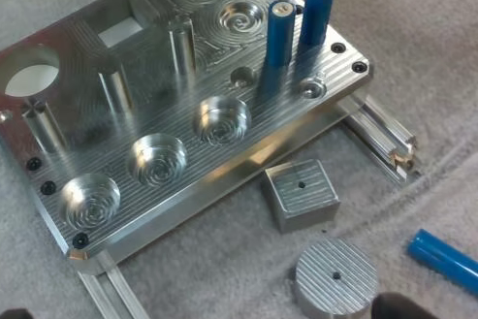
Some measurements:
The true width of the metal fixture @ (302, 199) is 2 in.
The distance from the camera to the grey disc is 15 in.
